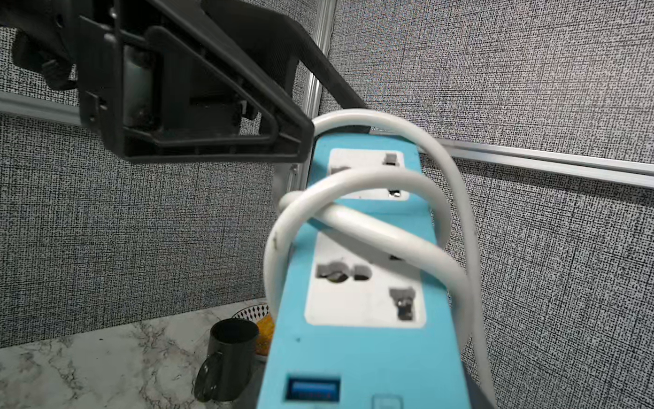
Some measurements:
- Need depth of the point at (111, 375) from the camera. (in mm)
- Roughly 601 mm.
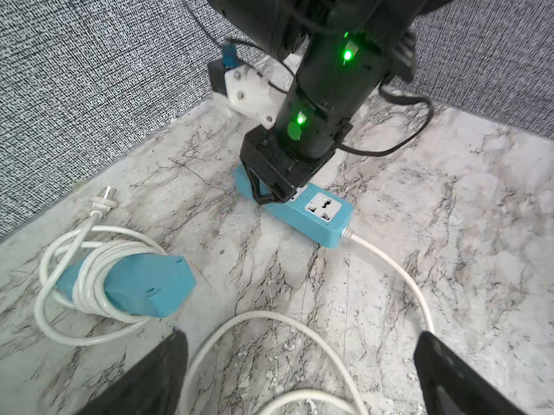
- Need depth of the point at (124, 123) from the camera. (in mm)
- Roughly 449 mm.
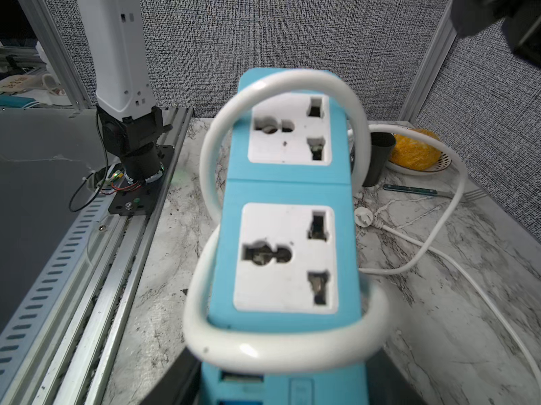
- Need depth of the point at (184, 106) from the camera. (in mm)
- Roughly 746 mm.
